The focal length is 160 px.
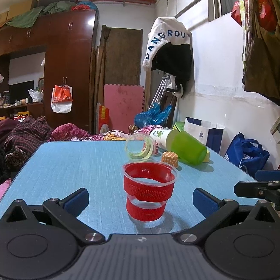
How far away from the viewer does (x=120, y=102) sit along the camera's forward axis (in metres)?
2.609

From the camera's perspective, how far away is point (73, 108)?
221.0cm

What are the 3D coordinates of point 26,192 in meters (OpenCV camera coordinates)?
(-0.200, 0.088, 0.221)

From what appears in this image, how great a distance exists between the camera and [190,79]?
4.545 feet

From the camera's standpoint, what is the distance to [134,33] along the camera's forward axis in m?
2.431

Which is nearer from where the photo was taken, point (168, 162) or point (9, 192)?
point (9, 192)

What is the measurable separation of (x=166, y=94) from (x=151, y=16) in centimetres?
193.1

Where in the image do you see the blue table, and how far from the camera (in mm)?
(71, 168), 325 mm

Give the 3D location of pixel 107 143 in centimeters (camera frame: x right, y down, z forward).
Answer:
(-9.8, 1.0, 48.5)

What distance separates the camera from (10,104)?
2019 millimetres

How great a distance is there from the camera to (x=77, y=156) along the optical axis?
379 millimetres

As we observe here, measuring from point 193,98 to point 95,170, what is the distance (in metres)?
1.256

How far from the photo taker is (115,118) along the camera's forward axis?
262.4cm

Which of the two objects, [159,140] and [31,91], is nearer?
[159,140]

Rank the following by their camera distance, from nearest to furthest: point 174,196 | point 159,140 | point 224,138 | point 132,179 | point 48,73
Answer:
point 132,179 < point 174,196 < point 159,140 < point 224,138 < point 48,73

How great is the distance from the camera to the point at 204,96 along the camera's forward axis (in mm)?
1194

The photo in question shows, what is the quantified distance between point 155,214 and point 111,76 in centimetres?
265.2

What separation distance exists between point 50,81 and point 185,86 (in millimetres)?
1864

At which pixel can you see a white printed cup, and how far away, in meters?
[162,136], 0.454 meters
